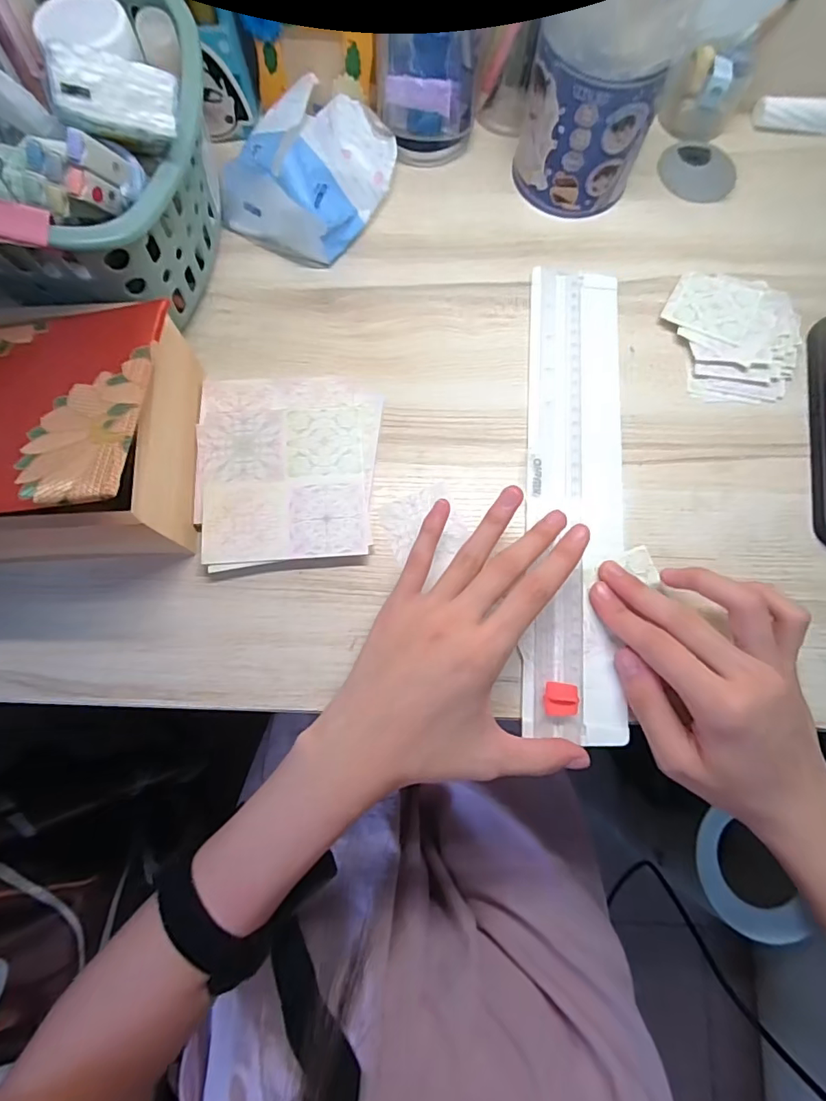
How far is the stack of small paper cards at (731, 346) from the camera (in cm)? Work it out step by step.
Edges: (660, 320), (800, 320)
Actual size ≈ 9.7 cm
Size in the image = 800 - 660 = 140 px
Focal length ≈ 510 px
Distance = focal length · actual size / size in the image = 510 · 9.7 / 140 = 35.3 cm
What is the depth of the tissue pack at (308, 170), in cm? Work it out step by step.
Edges: (355, 99), (258, 243)
Actual size ≈ 12.5 cm
Size in the image = √((355 - 258)² + (243 - 99)²) = 174 px
Distance = focal length · actual size / size in the image = 510 · 12.5 / 174 = 36.6 cm
